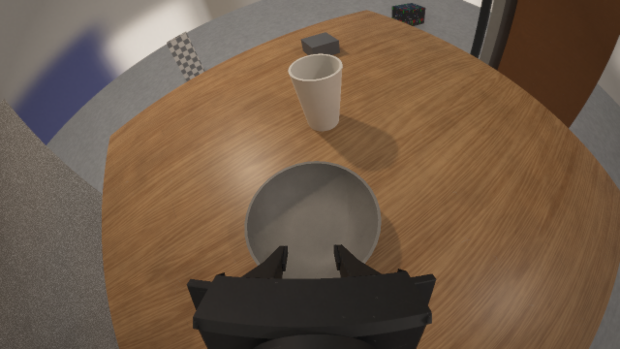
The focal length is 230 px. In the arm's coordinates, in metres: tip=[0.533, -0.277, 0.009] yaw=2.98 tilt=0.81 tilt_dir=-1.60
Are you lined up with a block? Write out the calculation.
Block: pixel (321, 45)
Going straight down, the gripper lands at: (321, 268)
Error right in the picture ~ 0.021 m
Error up in the picture ~ 0.403 m
Picture right, in the arm's axes = (cos(yaw), sin(yaw)) = (cos(2.98), sin(2.98)) = (-0.987, 0.161)
Picture up, in the arm's axes = (-sin(yaw), cos(yaw)) = (-0.161, -0.987)
Move = error right * picture right + error up * picture up = 0.021 * (-0.987, 0.161) + 0.403 * (-0.161, -0.987) = (-0.086, -0.394) m
New position = tip + move = (0.533, -0.277) + (-0.086, -0.394) = (0.447, -0.671) m
Distance to move = sqrt((-0.086)**2 + (-0.394)**2) = 0.403 m
Lined up (within 0.02 m)? 0.403 >= 0.02, so no
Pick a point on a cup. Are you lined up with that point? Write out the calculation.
Cup: pixel (319, 91)
Going straight down, the gripper lands at: (321, 268)
Error right in the picture ~ 0.012 m
Error up in the picture ~ 0.178 m
Picture right, in the arm's axes = (cos(yaw), sin(yaw)) = (cos(2.98), sin(2.98)) = (-0.987, 0.161)
Picture up, in the arm's axes = (-sin(yaw), cos(yaw)) = (-0.161, -0.987)
Move = error right * picture right + error up * picture up = 0.012 * (-0.987, 0.161) + 0.178 * (-0.161, -0.987) = (-0.041, -0.174) m
New position = tip + move = (0.533, -0.277) + (-0.041, -0.174) = (0.492, -0.451) m
Distance to move = sqrt((-0.041)**2 + (-0.174)**2) = 0.179 m
Lined up (within 0.02 m)? 0.179 >= 0.02, so no
